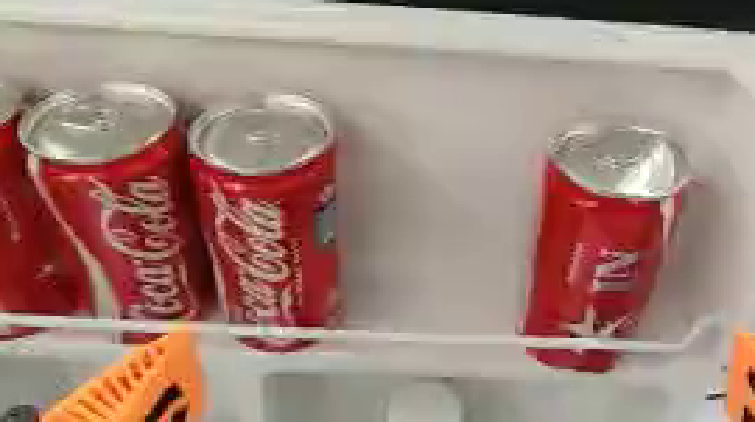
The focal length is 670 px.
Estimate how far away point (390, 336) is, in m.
0.279
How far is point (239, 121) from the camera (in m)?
0.260
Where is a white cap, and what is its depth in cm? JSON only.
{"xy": [426, 406], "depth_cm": 35.7}
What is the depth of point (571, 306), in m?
0.274
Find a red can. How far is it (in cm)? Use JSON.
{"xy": [613, 188], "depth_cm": 24.6}
